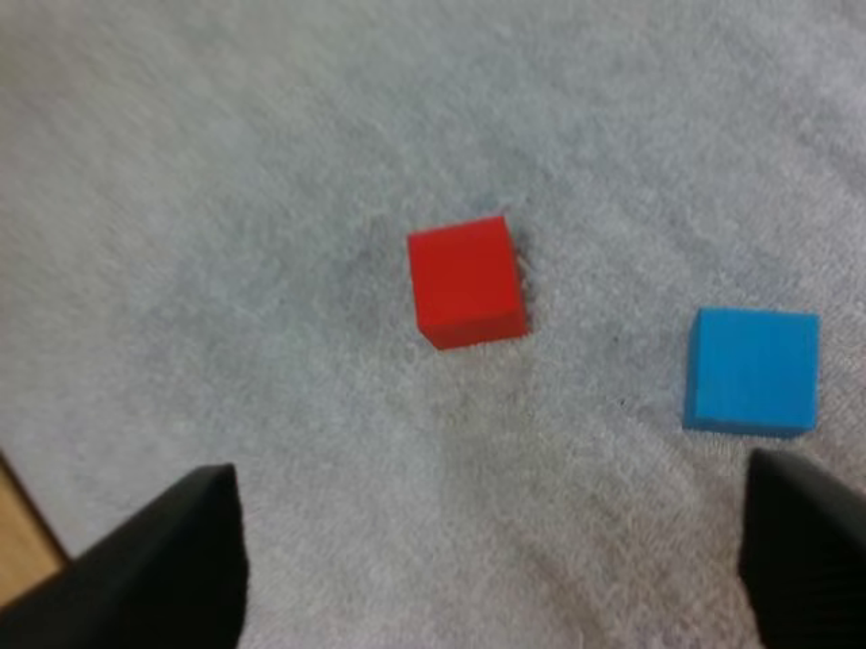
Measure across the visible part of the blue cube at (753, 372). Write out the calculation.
Physical size ~ 4.2 cm
Edge pixels: (749, 434), (758, 310)
Size in the image = sqrt((758 - 749)**2 + (434 - 310)**2) = 124 px
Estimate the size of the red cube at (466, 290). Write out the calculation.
Physical size ~ 4.8 cm
Edge pixels: (455, 224), (476, 344)
Size in the image = sqrt((476 - 455)**2 + (344 - 224)**2) = 122 px
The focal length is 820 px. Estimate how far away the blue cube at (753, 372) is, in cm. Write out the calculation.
Depth = focal length * physical size / size in the image = 820 * 4.2 / 124 = 27.8 cm
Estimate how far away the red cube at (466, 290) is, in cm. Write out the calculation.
Depth = focal length * physical size / size in the image = 820 * 4.8 / 122 = 32.3 cm
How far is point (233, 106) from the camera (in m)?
0.377
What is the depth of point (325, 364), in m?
0.337
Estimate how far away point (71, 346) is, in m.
0.363
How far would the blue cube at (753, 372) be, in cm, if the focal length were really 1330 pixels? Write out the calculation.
Depth = focal length * physical size / size in the image = 1330 * 4.2 / 124 = 45.0 cm
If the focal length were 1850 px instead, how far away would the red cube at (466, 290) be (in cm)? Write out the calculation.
Depth = focal length * physical size / size in the image = 1850 * 4.8 / 122 = 72.8 cm
